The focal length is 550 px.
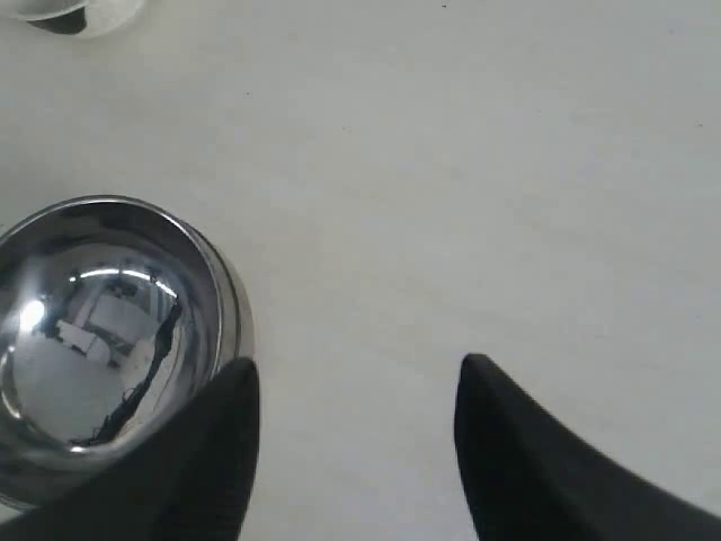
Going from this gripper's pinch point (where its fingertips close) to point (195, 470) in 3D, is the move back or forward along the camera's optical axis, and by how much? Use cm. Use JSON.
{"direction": "back", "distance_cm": 4.3}

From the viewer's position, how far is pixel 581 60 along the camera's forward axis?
33.9cm

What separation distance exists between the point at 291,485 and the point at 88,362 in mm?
118

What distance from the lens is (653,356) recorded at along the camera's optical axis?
10.87 inches

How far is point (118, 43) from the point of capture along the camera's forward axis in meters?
0.409

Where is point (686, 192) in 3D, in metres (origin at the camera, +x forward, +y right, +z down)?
(0.301, 0.176, -0.029)

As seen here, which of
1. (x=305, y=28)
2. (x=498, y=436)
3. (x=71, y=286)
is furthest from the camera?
(x=305, y=28)

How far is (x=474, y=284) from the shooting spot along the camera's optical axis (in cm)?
30.4

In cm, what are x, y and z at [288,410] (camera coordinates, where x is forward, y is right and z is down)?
(29.9, -3.8, 8.8)

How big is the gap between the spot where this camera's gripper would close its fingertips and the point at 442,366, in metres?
0.180

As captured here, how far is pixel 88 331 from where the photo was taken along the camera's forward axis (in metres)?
0.279

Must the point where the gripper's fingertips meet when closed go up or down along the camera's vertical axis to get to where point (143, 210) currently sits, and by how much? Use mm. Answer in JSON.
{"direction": "up", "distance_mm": 49}

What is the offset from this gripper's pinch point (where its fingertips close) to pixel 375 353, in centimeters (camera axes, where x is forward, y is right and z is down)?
(18.1, 1.0, 2.6)

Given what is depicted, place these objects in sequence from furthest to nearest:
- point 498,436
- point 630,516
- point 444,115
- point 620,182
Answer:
point 444,115 > point 620,182 > point 498,436 > point 630,516

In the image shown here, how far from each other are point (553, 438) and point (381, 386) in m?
0.216

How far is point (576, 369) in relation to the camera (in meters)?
0.281

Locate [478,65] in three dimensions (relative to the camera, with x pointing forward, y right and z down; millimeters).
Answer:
(350, 75, -113)

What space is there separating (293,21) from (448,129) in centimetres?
14.0

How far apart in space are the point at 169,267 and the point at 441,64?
0.209m

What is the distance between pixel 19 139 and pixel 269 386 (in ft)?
0.849

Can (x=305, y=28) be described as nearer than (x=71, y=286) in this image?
No

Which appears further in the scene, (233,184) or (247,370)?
(233,184)

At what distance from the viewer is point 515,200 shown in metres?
0.316

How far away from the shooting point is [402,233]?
32.1 centimetres

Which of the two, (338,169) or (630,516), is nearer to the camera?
(630,516)

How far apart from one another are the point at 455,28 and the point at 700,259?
0.658 feet

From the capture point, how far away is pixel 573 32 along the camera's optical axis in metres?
0.346
